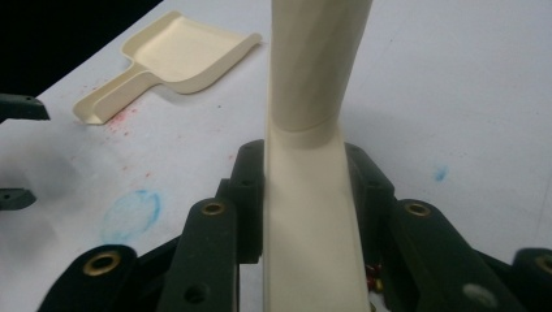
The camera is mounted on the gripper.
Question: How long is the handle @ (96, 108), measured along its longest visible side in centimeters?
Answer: 8.5 cm

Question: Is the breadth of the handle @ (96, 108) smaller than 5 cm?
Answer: Yes

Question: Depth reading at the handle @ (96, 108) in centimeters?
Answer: 27.9 cm

